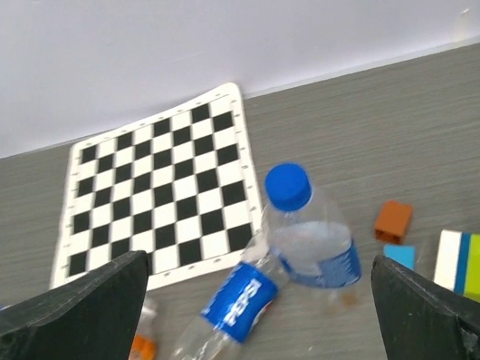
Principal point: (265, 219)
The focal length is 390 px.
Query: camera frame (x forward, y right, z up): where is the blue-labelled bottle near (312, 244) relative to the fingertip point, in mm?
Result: (157, 40, -3)
